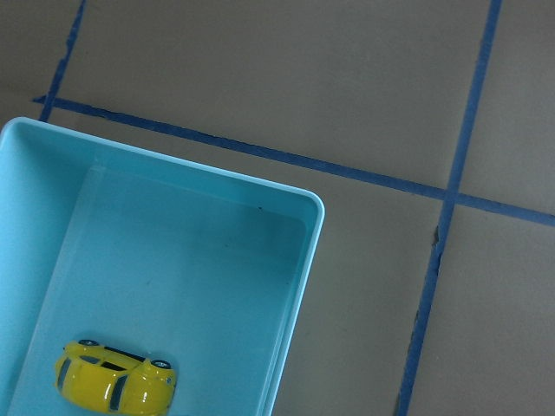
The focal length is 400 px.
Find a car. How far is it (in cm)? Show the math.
Pixel: (102, 379)
Edge pixels: (54, 364), (171, 397)
Span in the image = sqrt((171 - 54)**2 + (397 - 364)**2) = 122 px
Actual span ~ 10.4 cm
Distance from the camera = focal length * actual span / span in the image = 400 * 10.4 / 122 = 34.1 cm
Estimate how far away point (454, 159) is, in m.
0.373
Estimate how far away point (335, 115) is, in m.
0.387
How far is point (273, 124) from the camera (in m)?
0.391
